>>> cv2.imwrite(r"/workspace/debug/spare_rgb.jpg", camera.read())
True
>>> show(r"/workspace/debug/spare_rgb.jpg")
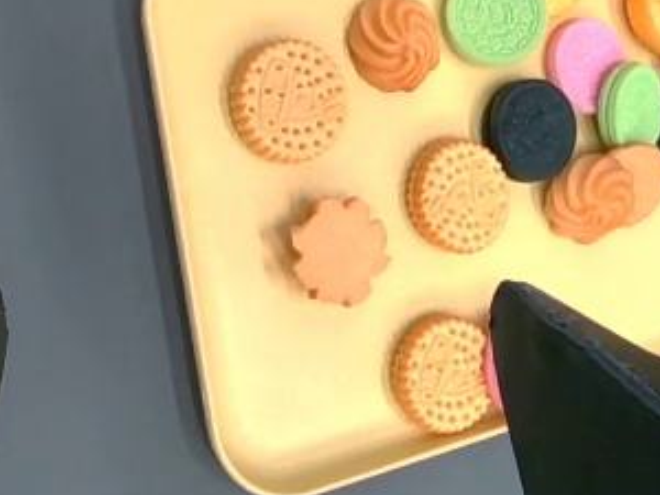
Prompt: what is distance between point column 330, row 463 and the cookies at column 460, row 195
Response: 12.3 cm

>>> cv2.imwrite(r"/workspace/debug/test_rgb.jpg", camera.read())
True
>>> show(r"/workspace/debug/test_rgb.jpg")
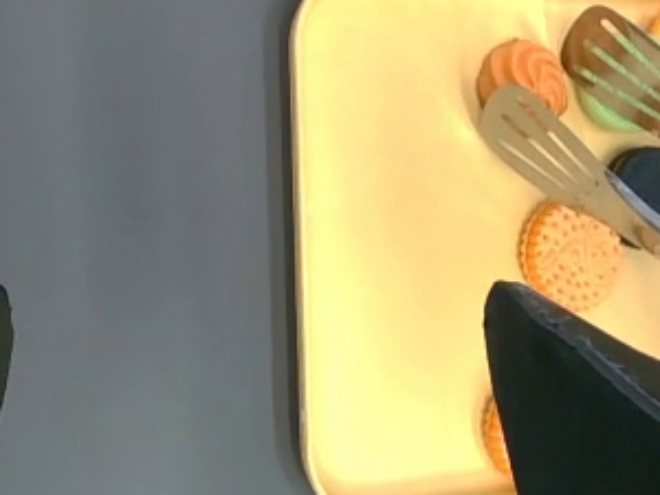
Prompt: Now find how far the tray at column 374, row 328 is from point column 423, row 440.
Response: 5.1 cm

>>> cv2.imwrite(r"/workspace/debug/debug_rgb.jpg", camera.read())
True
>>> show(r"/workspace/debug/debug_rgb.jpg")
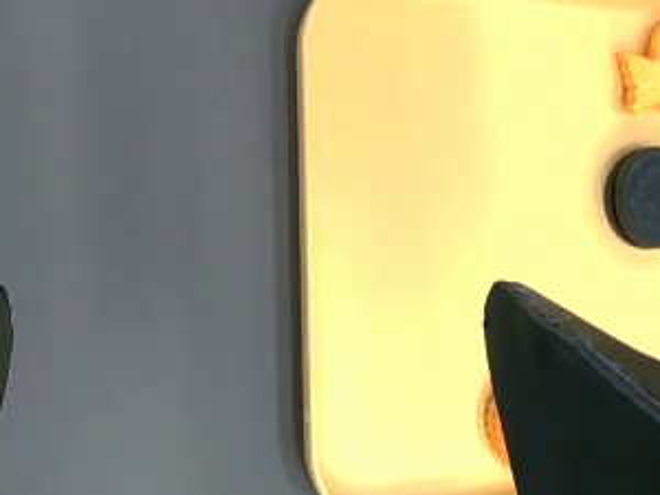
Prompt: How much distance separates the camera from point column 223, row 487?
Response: 32.5 cm

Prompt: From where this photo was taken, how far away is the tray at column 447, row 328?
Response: 36.3 cm

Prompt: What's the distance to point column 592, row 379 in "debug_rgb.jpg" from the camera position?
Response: 10.5 cm

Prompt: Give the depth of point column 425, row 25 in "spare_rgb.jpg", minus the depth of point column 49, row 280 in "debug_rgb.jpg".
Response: 6.3 cm

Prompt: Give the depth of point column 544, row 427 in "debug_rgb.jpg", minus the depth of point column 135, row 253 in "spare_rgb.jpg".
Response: -19.1 cm

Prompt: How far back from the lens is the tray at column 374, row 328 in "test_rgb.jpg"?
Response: 34.7 cm

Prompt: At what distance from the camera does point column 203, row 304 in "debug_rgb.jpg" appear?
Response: 32.0 cm

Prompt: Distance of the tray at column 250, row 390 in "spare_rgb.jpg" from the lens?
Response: 33.5 cm

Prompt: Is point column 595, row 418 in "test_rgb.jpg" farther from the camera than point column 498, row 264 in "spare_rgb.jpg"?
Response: No

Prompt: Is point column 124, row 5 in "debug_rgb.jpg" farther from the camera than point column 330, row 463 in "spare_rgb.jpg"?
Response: No

